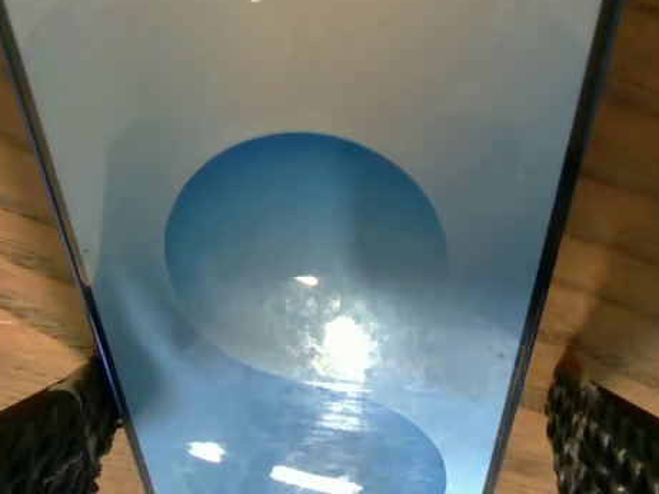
Query: Across and up/down, how far is the phone seen at (308, 134) from where the TCP is pointing?
A) left by 0 inches / up by 2 inches
B) left by 0 inches / down by 2 inches
Result: A
